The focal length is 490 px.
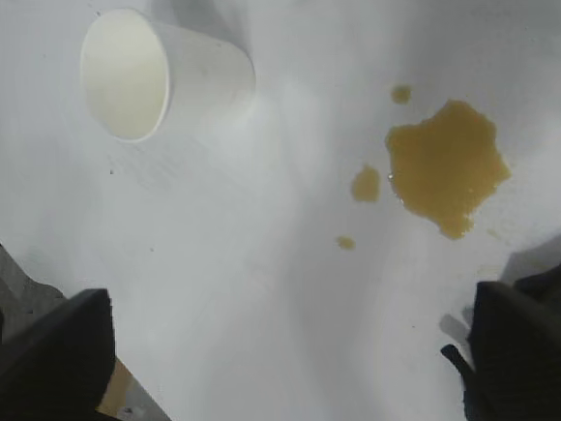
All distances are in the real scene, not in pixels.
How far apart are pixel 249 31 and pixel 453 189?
15.0 cm

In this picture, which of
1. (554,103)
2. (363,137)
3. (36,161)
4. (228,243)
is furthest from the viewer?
(36,161)

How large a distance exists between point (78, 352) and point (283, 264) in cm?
21.0

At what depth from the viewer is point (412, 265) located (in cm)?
25.6

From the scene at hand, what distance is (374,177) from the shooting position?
26.0 cm

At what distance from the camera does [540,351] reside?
3.34 inches

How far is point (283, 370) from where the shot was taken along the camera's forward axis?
314 mm

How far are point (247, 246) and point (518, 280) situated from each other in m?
0.162

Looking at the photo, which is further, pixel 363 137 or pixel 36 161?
pixel 36 161

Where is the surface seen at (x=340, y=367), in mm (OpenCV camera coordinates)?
(35, 91, 291)

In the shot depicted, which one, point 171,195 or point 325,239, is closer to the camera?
point 325,239

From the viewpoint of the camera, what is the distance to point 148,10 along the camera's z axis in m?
0.339

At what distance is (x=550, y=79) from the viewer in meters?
0.210

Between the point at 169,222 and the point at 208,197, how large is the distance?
4.2 cm

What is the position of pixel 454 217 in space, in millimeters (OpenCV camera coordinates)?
(84, 3, 240)

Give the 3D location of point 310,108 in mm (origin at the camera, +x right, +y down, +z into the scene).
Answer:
(17, -57, 277)

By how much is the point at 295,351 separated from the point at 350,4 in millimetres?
202

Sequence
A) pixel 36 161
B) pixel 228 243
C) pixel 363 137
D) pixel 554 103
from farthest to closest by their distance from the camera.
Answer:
1. pixel 36 161
2. pixel 228 243
3. pixel 363 137
4. pixel 554 103

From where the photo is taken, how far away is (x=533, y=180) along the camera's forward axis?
0.716 ft

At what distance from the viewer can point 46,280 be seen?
44.4 centimetres

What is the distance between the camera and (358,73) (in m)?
0.257

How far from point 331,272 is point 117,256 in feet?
0.611
